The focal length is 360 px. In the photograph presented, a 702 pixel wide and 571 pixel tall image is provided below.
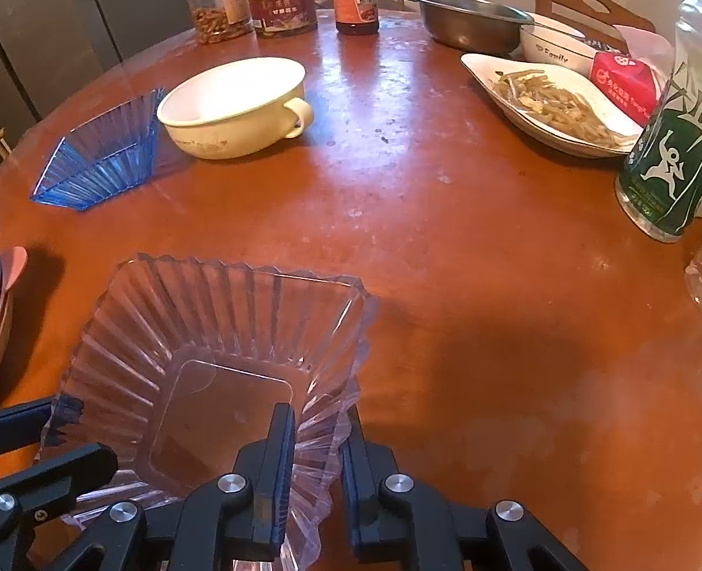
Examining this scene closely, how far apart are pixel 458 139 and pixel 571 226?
0.105 m

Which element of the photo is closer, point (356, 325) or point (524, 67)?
point (356, 325)

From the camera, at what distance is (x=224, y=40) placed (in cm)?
46.0

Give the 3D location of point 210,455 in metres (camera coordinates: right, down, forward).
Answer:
(-0.058, 0.070, 0.128)

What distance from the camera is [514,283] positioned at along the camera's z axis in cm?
17.3

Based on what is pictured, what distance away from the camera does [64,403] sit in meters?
0.101

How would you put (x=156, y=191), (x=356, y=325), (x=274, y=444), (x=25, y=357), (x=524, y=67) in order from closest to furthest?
(x=274, y=444) → (x=356, y=325) → (x=25, y=357) → (x=156, y=191) → (x=524, y=67)

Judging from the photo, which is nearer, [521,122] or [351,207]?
[351,207]

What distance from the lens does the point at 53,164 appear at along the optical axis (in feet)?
0.710

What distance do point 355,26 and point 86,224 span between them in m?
0.420

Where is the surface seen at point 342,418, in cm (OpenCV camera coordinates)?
(-0.2, 3.9, 10.0)

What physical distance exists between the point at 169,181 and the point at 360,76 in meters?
0.216

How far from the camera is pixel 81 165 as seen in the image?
0.249m

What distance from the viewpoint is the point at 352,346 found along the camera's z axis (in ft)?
0.399

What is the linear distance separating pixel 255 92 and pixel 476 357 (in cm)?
25.7

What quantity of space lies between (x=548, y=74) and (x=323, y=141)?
26.5cm

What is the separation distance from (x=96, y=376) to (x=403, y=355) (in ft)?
0.440

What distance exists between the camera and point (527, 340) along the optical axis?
6.11 inches

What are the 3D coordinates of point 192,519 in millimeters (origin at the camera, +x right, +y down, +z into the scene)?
(-31, 46, 54)

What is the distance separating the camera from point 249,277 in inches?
5.36

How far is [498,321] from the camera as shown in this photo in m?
0.161

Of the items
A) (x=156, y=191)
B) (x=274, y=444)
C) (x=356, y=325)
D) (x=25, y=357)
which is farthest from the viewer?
(x=156, y=191)
